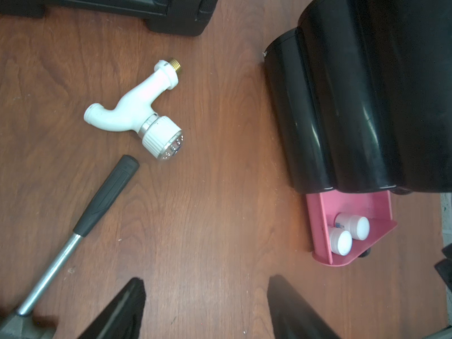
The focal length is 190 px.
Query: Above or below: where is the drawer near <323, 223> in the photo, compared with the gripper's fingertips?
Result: above
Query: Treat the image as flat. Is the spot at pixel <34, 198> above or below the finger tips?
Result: above
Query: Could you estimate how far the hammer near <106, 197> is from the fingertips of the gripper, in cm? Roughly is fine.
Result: 13 cm
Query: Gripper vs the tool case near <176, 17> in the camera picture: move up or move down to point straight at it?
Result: up
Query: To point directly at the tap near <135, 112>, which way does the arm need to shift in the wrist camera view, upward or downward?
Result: up
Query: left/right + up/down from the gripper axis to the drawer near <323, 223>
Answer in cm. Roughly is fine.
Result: right: 16 cm, down: 9 cm
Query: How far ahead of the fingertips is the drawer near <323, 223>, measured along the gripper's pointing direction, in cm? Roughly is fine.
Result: 14 cm
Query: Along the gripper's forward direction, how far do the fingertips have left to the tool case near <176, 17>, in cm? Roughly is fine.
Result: 18 cm
